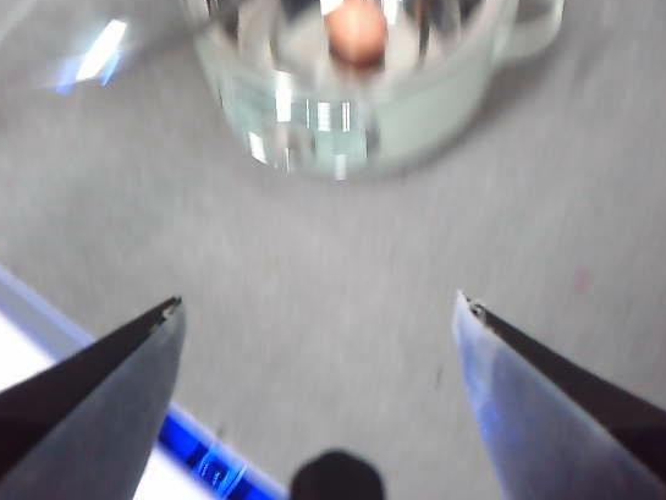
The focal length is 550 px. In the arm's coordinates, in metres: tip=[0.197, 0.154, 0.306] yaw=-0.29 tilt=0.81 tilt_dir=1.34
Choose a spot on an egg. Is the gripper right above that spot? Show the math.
Egg: at (356, 29)
Spot straight below the gripper: (348, 412)
Offset right in the image ≈ 0.009 m
Offset up in the image ≈ 0.300 m
Image right, in the arm's axes = (cos(yaw), sin(yaw)) = (cos(-0.29), sin(-0.29)) = (0.958, -0.286)
Image up, in the arm's axes = (-sin(yaw), cos(yaw)) = (0.286, 0.958)
Move = offset right * image right + offset up * image up = 0.009 * (0.958, -0.286) + 0.300 * (0.286, 0.958) = (0.094, 0.285) m
New position = tip + move = (0.197, 0.154) + (0.094, 0.285) = (0.291, 0.439) m
Distance to move = sqrt(0.094^2 + 0.285^2) = 0.300 m
Lined up (within 0.02 m)? 0.300 >= 0.02, so no
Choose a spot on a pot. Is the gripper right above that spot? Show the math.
Pot: at (418, 97)
Spot straight below the gripper: (348, 412)
Offset right in the image ≈ 0.048 m
Offset up in the image ≈ 0.182 m
Image right, in the arm's axes = (cos(yaw), sin(yaw)) = (cos(-0.29), sin(-0.29)) = (0.958, -0.286)
Image up, in the arm's axes = (-sin(yaw), cos(yaw)) = (0.286, 0.958)
Move = offset right * image right + offset up * image up = 0.048 * (0.958, -0.286) + 0.182 * (0.286, 0.958) = (0.098, 0.161) m
New position = tip + move = (0.197, 0.154) + (0.098, 0.161) = (0.295, 0.315) m
Distance to move = sqrt(0.098^2 + 0.161^2) = 0.188 m
Lined up (within 0.02 m)? 0.188 >= 0.02, so no
